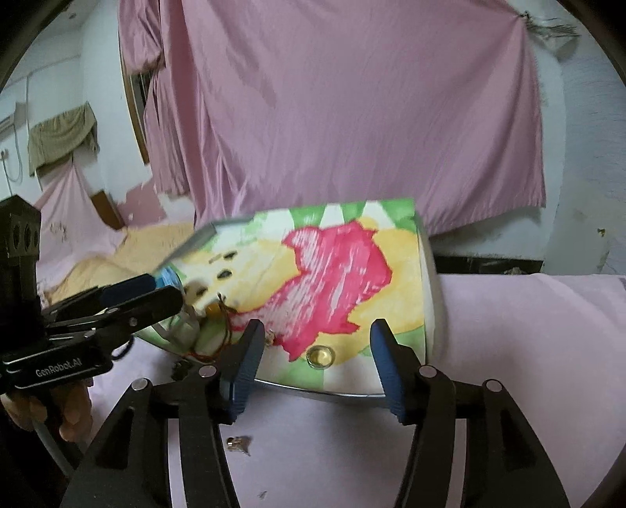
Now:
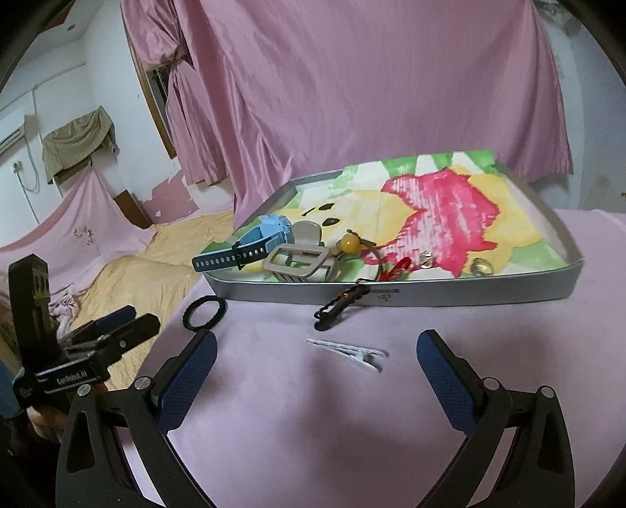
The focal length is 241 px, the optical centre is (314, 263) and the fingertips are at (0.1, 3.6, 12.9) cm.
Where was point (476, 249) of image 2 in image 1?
[330, 331]
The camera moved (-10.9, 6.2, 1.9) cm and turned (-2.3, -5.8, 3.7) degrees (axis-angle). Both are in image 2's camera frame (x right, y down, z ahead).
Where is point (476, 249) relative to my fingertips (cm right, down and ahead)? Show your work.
Same point in image 1: (330, 331)
Lens distortion: too large to triangulate
Depth ≈ 18.1 cm
Right of the camera ≈ 14.6 cm
Down from the camera ≈ -1.3 cm
Offset = (right, down, depth) − fingertips = (14.6, -1.3, 18.1) − (0.1, 3.6, 12.9) = (14.5, -4.9, 5.2) cm
Would the fingertips close on that exact spot? no
